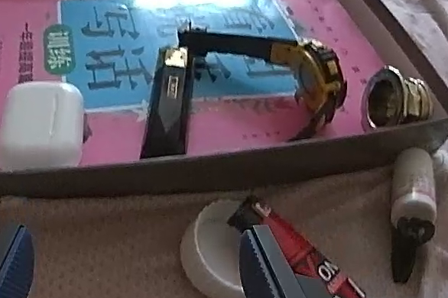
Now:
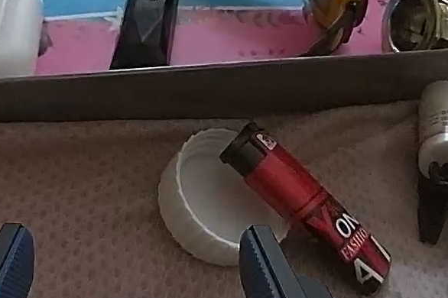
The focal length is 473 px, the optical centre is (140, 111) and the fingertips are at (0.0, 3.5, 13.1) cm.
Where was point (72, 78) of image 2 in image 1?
[112, 166]
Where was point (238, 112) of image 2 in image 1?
[241, 186]
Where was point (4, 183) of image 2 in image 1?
[59, 245]
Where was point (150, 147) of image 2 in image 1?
[172, 216]
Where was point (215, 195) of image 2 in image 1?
[224, 251]
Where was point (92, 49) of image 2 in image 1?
[125, 138]
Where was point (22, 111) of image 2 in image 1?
[72, 190]
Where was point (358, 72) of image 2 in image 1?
[339, 149]
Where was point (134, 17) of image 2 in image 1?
[159, 113]
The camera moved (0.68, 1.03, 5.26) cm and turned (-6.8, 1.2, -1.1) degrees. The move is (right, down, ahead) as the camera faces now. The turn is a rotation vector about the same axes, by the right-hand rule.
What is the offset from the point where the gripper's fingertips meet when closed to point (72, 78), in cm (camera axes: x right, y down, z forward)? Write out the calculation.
Same point in image 1: (112, 166)
Lens distortion: small
With the camera's turn undone = (112, 166) rotated by (6.8, -1.2, 1.1) degrees = (102, 109)
Shift in y = 109 - 78 = 31 px
Pixels from centre = 109 - 111 = -2 px
Depth = (focal length * move down - pixels from centre * move ahead) / shift = (473 * 1.03 - (-2) * 5.26) / 31 = (487.19 - (-10.52)) / 31 = 497.71 / 31 = 16.1 cm
Right of the camera = (x - centre x) * depth / focal length = (72 - 140) * 16.1 / 473 = -2.3 cm
Down from the camera = (y - centre y) * depth / focal length = (78 - 111) * 16.1 / 473 = -1.1 cm
Offset = (right, down, depth) - fingertips = (-2.3, -1.1, 16.1) - (0.0, 3.5, 13.1) = (-2.3, -4.6, 3.0) cm
Between the fingers? no
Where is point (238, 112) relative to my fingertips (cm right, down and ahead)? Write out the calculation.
Same point in image 1: (241, 186)
Lens distortion: small
With the camera's turn undone = (241, 186) rotated by (6.8, -1.2, 1.1) degrees = (229, 131)
Shift in y = 131 - 112 = 19 px
Pixels from centre = 131 - 111 = 20 px
Depth = (focal length * move down - pixels from centre * move ahead) / shift = (473 * 1.03 - 20 * 5.26) / 19 = (487.19 - 105.2) / 19 = 381.99 / 19 = 20.1 cm
Right of the camera = (x - centre x) * depth / focal length = (238 - 140) * 20.1 / 473 = 4.2 cm
Down from the camera = (y - centre y) * depth / focal length = (112 - 111) * 20.1 / 473 = 0.0 cm
Offset = (right, down, depth) - fingertips = (4.2, 0.0, 20.1) - (0.0, 3.5, 13.1) = (4.2, -3.5, 7.0) cm
Between the fingers? no
